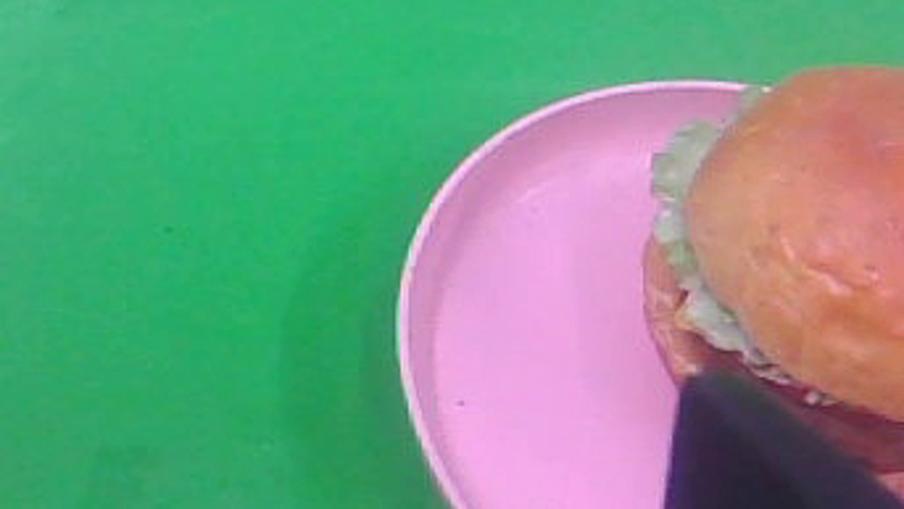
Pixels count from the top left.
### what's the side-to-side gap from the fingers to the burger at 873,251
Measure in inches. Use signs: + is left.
-5

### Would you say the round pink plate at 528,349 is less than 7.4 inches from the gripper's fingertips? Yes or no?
no

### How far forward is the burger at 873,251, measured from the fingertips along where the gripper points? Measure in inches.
6

